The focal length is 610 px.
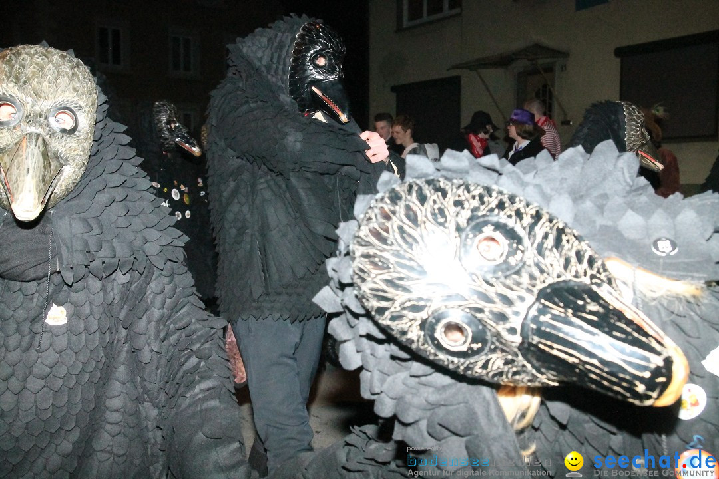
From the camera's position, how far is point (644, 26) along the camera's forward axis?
8406mm

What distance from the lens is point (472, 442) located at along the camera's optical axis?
112 centimetres

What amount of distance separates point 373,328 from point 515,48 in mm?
9760

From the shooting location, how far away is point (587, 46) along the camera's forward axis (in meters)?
9.08

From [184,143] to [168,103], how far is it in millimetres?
497

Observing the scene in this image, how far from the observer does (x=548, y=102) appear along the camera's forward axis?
32.5 ft

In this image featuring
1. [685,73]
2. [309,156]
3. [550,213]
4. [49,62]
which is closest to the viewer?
[550,213]

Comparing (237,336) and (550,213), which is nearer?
(550,213)

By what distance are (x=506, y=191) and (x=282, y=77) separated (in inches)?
55.7

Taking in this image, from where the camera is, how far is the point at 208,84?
63.3ft

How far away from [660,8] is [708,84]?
1.22 m

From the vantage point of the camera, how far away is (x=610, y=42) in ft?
28.8

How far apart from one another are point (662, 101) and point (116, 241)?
8473mm

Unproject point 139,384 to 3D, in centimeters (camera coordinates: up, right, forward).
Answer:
(-39, -59, 163)

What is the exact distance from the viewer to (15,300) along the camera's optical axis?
5.11ft

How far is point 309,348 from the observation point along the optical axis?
7.29 feet

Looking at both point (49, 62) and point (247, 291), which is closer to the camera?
point (49, 62)

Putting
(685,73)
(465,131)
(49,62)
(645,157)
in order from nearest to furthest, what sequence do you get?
(49,62)
(645,157)
(465,131)
(685,73)

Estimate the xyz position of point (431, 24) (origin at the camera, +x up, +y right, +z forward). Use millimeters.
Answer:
(4152, 1380, 11688)

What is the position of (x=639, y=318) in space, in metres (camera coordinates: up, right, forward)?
(-0.13, 0.45, 0.98)

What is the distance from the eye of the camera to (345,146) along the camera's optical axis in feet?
6.88

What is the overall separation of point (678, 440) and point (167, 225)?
52.1 inches

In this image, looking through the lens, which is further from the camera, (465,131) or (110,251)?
(465,131)
